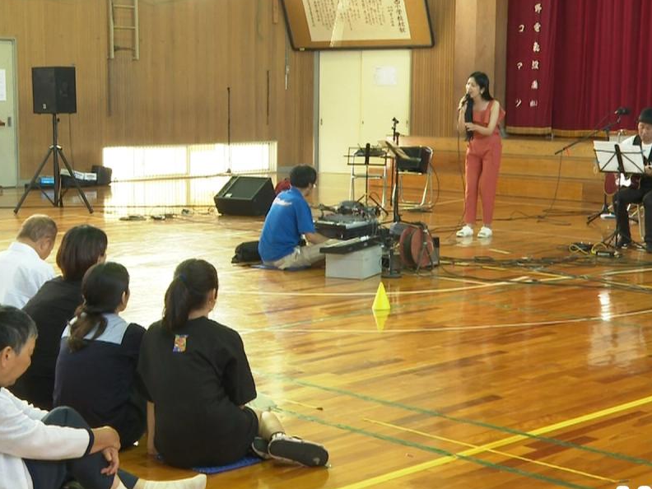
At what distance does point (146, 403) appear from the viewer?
13.7ft

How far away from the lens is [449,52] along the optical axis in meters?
17.6

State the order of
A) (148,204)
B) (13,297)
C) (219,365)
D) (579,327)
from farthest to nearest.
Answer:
(148,204)
(579,327)
(13,297)
(219,365)

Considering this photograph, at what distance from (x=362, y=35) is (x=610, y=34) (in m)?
4.40

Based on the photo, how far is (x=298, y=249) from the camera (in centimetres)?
869

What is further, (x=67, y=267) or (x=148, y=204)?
(x=148, y=204)

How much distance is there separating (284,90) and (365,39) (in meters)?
1.81

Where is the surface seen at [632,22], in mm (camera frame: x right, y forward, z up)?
(4296, 15353, 3109)

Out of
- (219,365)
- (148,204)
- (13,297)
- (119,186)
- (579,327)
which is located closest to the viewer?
(219,365)

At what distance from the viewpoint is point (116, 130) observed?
56.2 ft

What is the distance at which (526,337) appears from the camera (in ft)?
21.1

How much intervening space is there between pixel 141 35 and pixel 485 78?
25.6ft

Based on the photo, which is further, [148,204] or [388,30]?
[388,30]

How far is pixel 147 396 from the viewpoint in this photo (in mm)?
4056

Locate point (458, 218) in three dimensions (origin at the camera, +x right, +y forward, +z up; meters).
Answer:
(1.53, 12.55, 0.30)

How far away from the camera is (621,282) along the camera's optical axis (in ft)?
27.3

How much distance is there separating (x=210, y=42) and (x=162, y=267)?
10045 mm

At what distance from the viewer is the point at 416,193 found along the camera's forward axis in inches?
624

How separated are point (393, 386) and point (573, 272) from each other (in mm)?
3921

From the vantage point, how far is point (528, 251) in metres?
9.93

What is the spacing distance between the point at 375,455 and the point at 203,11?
14585 millimetres

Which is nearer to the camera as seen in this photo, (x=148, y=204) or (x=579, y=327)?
(x=579, y=327)

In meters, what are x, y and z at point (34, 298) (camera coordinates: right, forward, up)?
(-1.19, 4.46, -0.22)
